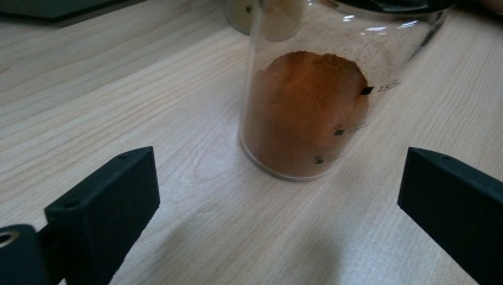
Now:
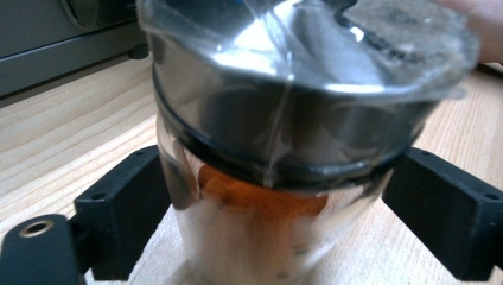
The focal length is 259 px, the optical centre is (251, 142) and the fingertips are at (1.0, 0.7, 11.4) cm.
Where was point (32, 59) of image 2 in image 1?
out of view
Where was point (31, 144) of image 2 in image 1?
[96, 58]
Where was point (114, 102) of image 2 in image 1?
[162, 28]
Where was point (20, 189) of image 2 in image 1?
[95, 91]
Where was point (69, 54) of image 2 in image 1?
out of view
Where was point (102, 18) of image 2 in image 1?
out of view
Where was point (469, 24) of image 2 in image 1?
out of view
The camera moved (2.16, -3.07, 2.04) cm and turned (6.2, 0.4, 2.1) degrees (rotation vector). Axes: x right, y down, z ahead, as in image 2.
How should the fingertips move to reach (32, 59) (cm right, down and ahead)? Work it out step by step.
Same point in image 1: out of view, so can't triangulate
Estimated depth ≈ 15.4 cm
Right of the camera ≈ -13.2 cm
Down from the camera ≈ -5.0 cm
From the fingertips = (right, down, depth) − fingertips = (-13.2, -5.0, 15.4) − (1.0, 0.7, 11.4) = (-14.2, -5.7, 4.0) cm
Between the fingers? no
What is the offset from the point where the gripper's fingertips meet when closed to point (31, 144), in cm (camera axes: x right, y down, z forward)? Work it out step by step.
Same point in image 1: (96, 58)
Lens distortion: small
Without the rotation = (96, 58) rotated by (-6.2, -0.4, -2.1) degrees = (95, 93)
Parallax in x = 95 − 31 = 64 px
Pixels from centre = 95 − 251 = -156 px
Depth = (focal length × move right − pixels from centre × move ahead) ÷ parallax = (259 × 2.16 − (-156) × 2.04) ÷ 64 = (559.44 − (-318.24)) ÷ 64 = 877.68 ÷ 64 = 13.7 cm
Right of the camera ≈ -11.8 cm
Down from the camera ≈ 0.1 cm
From the fingertips = (right, down, depth) − fingertips = (-11.8, 0.1, 13.7) − (1.0, 0.7, 11.4) = (-12.8, -0.6, 2.3) cm
Between the fingers? no
